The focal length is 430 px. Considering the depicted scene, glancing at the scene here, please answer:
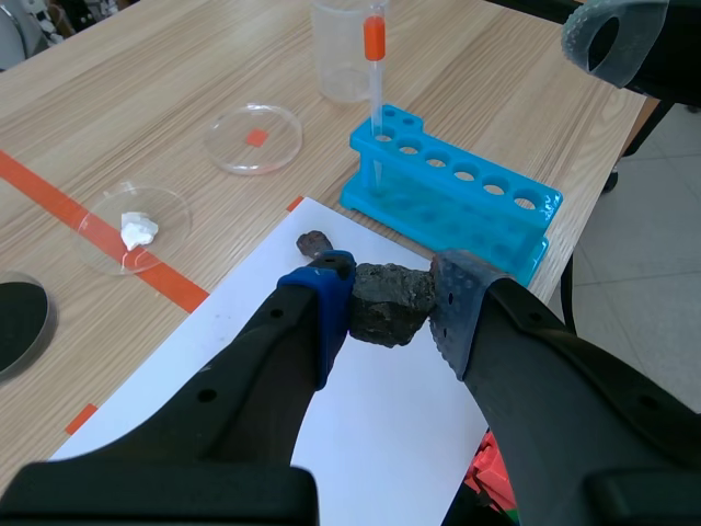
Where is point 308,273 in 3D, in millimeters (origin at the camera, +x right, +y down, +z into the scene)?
(-13, 1, 120)

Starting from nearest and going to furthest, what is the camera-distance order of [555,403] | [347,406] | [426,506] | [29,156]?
[555,403], [426,506], [347,406], [29,156]

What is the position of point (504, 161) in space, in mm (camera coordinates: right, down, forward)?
(139, -101, 396)

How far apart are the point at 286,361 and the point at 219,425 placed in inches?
1.07

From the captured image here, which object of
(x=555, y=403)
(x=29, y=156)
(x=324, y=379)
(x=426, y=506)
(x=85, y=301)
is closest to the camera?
(x=555, y=403)

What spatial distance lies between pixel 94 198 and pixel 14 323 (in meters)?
0.122

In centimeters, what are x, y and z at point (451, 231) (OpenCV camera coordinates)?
(7.4, -3.0, 32.8)

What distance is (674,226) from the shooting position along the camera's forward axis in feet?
4.079

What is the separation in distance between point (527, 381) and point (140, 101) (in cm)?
47.2

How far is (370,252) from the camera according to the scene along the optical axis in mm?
337

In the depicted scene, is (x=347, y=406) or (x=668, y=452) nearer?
(x=668, y=452)

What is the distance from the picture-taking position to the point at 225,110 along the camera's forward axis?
43.2cm

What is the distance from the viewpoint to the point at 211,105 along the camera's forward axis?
436 millimetres

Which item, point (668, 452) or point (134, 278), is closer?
point (668, 452)

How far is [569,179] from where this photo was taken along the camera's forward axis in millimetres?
386

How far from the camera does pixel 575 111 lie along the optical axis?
0.439 m

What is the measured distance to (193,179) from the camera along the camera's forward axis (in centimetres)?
38.0

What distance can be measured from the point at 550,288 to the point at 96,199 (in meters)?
0.376

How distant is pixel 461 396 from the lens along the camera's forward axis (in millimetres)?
276

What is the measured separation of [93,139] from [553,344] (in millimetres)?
452

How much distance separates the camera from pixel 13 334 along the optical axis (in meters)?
0.291

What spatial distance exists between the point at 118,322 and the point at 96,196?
0.131 metres

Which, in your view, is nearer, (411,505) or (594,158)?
(411,505)
